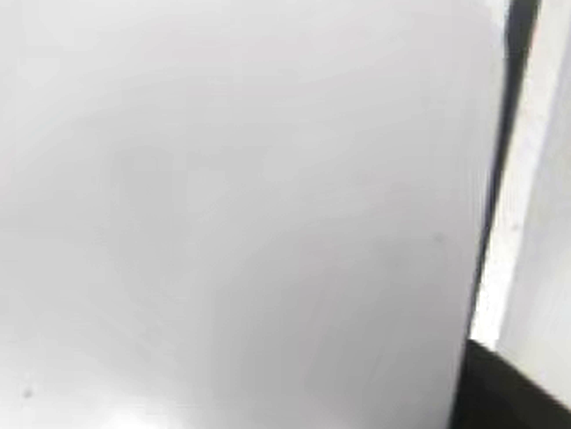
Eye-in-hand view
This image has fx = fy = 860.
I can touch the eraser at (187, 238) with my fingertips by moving 0.000 m right, 0.032 m up and 0.014 m back.
